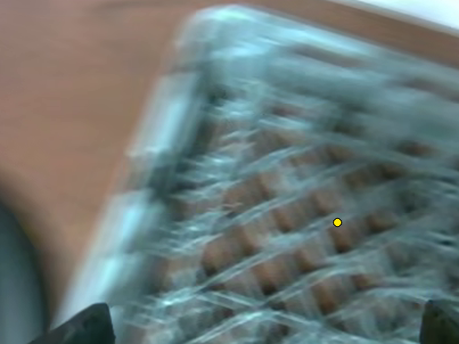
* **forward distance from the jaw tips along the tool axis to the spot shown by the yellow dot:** 9.1 inches
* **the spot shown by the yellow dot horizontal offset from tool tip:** 2.6 inches right
